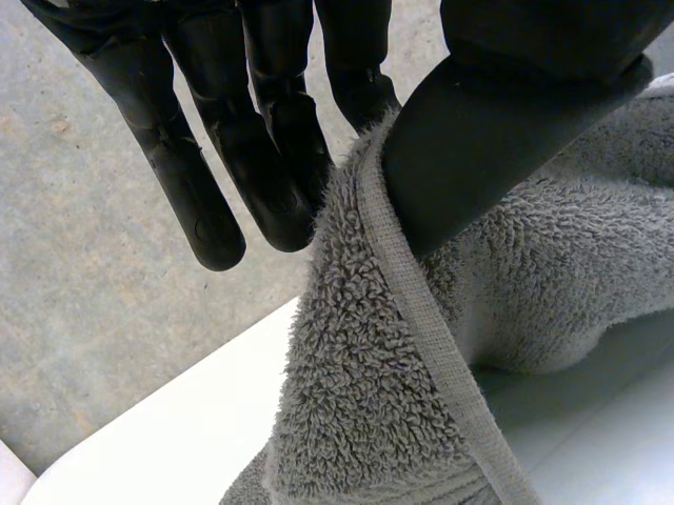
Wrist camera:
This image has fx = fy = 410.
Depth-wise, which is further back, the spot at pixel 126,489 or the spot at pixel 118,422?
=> spot at pixel 118,422
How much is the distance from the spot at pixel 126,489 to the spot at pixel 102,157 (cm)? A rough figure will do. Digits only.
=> 45
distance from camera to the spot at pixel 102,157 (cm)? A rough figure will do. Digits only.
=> 61
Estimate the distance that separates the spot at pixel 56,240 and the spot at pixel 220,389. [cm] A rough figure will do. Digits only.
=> 33
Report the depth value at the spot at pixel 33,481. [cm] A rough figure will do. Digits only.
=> 60
